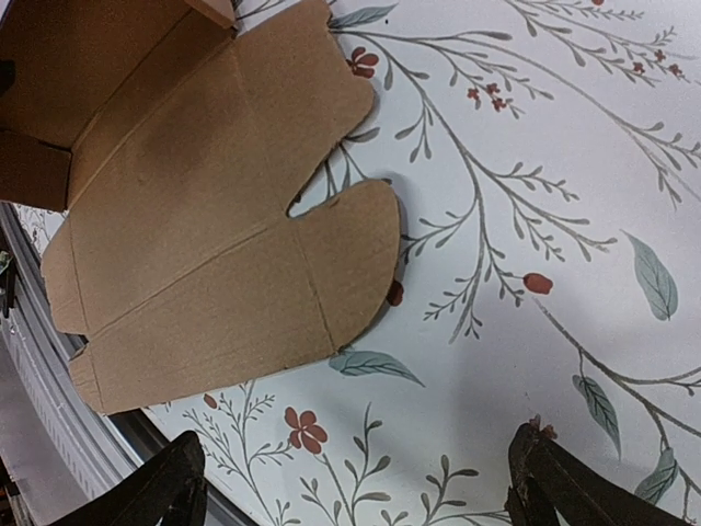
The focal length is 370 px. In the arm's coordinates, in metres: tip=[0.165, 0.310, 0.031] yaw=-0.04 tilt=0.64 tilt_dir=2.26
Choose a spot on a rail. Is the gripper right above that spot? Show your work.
Rail: at (44, 363)
Going straight down, the gripper lands at: (386, 424)
Offset right in the picture ≈ -0.314 m
Offset up in the picture ≈ -0.029 m, ignoring height (the point only appears above the landing spot because of the viewpoint)
Picture right, in the arm's axes = (cos(yaw), sin(yaw)) = (cos(-0.04), sin(-0.04)) = (0.999, -0.040)
Picture up, in the arm's axes = (-sin(yaw), cos(yaw)) = (0.040, 0.999)
Move = offset right · picture right + offset up · picture up = -0.314 · (0.999, -0.040) + (-0.029) · (0.040, 0.999) = (-0.315, -0.016) m
New position = tip + move = (0.165, 0.310) + (-0.315, -0.016) = (-0.150, 0.294) m
Distance to move = √((-0.315)² + (-0.016)²) = 0.315 m
Lined up (within 0.02 m)? 0.315 ≥ 0.02, so no
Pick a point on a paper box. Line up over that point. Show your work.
Paper box: at (209, 242)
Going straight down, the gripper lands at: (386, 424)
Offset right in the picture ≈ -0.073 m
Offset up in the picture ≈ 0.062 m
Picture right, in the arm's axes = (cos(yaw), sin(yaw)) = (cos(-0.04), sin(-0.04)) = (0.999, -0.040)
Picture up, in the arm's axes = (-sin(yaw), cos(yaw)) = (0.040, 0.999)
Move = offset right · picture right + offset up · picture up = -0.073 · (0.999, -0.040) + 0.062 · (0.040, 0.999) = (-0.070, 0.065) m
New position = tip + move = (0.165, 0.310) + (-0.070, 0.065) = (0.095, 0.375) m
Distance to move = √((-0.070)² + 0.065²) = 0.096 m
Already lined up (within 0.02 m)? 0.096 ≥ 0.02, so no
